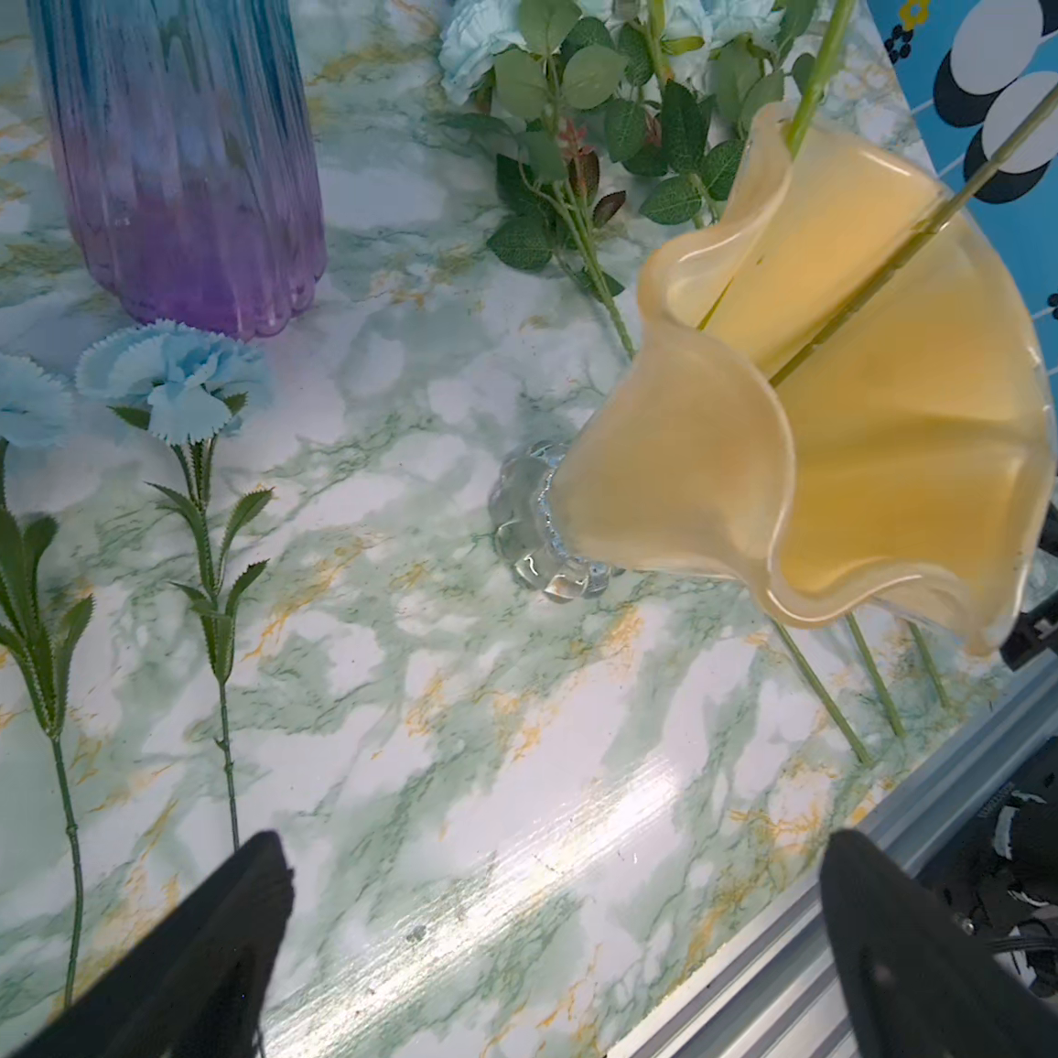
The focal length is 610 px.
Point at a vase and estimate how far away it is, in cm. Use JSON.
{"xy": [170, 85], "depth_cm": 21.0}
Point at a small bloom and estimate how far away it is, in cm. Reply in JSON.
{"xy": [164, 368], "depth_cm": 25.3}
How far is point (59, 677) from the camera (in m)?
0.248
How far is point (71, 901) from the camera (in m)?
0.250
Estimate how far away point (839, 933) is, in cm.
8.7
